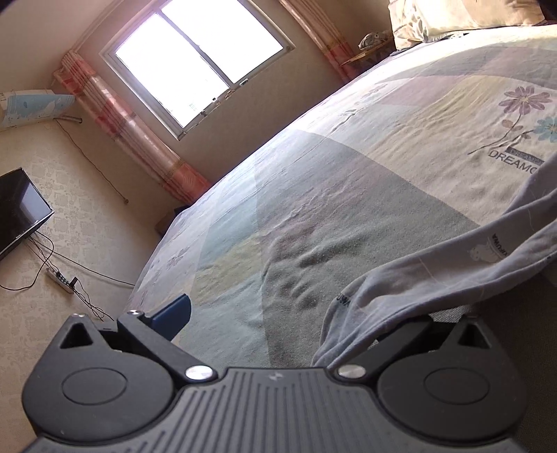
Of pixel (184, 90) and the bed located at (348, 195), the shallower in depth is the bed located at (348, 195).
Between pixel (313, 150) and pixel (154, 117), the lens is nearest to pixel (313, 150).
Measured from the camera, pixel (212, 65) is 2.02m away.
Pixel (141, 103) sits 2.01m from the camera.
